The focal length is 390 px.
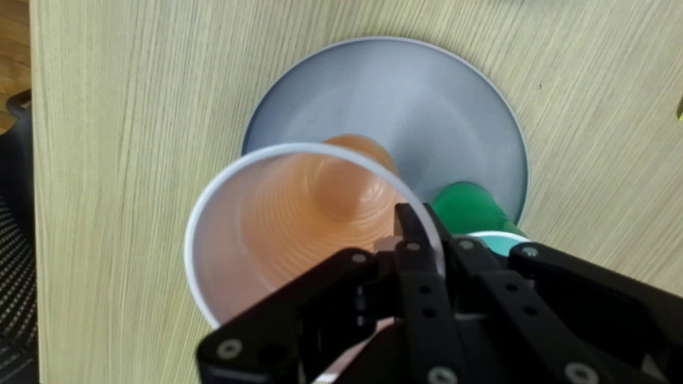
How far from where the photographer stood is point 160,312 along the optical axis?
1.541ft

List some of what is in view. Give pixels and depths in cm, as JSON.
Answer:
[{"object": "green cup", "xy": [465, 205], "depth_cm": 29.4}]

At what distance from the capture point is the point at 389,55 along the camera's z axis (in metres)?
0.319

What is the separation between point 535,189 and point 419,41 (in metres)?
0.168

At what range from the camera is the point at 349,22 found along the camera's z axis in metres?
0.320

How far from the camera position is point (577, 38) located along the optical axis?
11.91 inches

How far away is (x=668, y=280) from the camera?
0.368 m

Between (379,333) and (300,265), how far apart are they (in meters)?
0.122

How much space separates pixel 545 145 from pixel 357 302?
28.4 cm

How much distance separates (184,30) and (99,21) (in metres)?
0.080

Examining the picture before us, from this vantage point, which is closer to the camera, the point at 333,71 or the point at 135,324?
the point at 333,71

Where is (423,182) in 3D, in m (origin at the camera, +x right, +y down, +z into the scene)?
(0.074, -0.010, 0.361)

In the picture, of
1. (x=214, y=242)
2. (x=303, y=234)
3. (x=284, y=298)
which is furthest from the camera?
(x=303, y=234)

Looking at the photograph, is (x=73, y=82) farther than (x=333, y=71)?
Yes

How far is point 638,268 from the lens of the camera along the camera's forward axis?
0.367 metres

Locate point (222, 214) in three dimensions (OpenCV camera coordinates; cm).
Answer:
(-5.3, 1.0, 17.0)

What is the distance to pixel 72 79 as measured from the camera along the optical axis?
0.372 meters

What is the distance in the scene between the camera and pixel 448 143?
13.57 inches
